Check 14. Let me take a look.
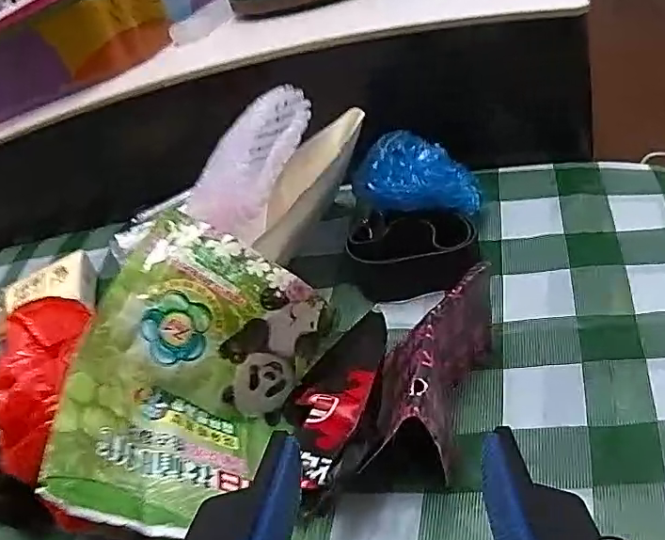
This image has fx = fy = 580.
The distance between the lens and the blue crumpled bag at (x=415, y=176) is 272 mm.
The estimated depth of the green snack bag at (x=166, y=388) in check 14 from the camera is 201 mm.
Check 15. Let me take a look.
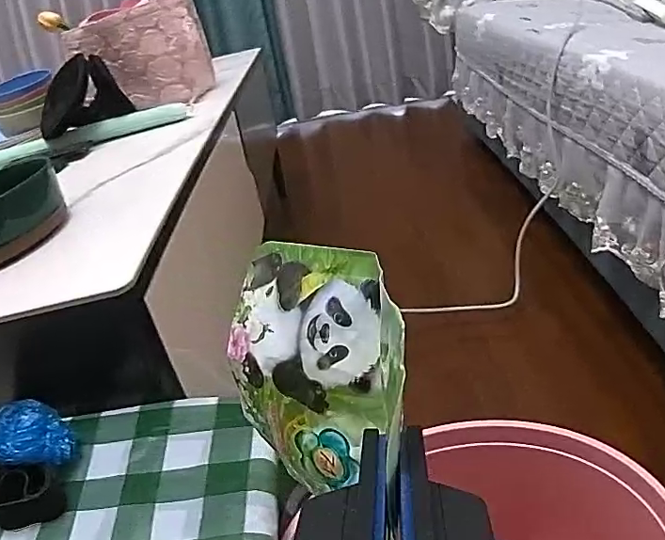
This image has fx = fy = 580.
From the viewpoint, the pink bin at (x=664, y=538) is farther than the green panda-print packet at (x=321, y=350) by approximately 104 mm.
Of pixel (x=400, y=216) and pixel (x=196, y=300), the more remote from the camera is pixel (x=400, y=216).
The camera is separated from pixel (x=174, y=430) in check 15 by 373 mm.
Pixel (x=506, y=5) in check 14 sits 282 mm from the camera.
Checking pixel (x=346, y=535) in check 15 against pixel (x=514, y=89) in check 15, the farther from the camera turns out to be pixel (x=514, y=89) in check 15.
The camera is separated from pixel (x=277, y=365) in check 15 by 176 mm.
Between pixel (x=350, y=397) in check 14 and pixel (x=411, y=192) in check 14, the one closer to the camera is pixel (x=350, y=397) in check 14.
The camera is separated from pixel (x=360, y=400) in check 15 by 163 mm.
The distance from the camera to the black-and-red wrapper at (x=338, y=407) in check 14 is 191 mm.
